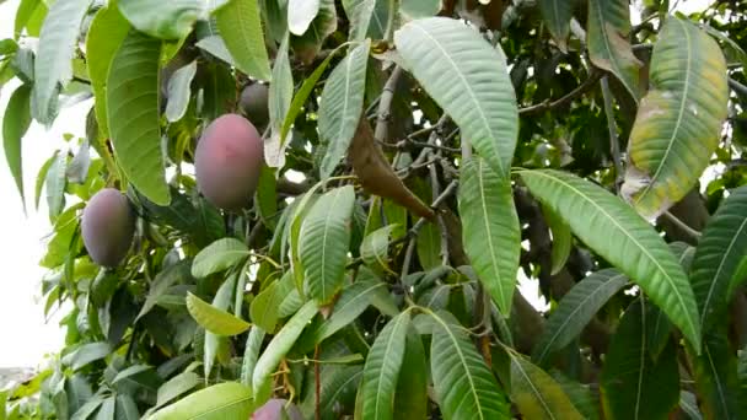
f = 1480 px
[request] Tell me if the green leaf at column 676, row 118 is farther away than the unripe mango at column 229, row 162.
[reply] nope
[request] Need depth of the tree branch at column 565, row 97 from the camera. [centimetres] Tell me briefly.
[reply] From the lens, the tree branch at column 565, row 97 is about 173cm away.
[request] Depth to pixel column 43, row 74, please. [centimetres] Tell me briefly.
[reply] Pixel column 43, row 74 has a depth from the camera of 124cm.
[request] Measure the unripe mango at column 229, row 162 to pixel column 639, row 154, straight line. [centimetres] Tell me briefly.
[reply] The distance from the unripe mango at column 229, row 162 to pixel column 639, row 154 is 50cm.
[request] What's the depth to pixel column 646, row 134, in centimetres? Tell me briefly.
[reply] The camera sees pixel column 646, row 134 at a depth of 122cm.
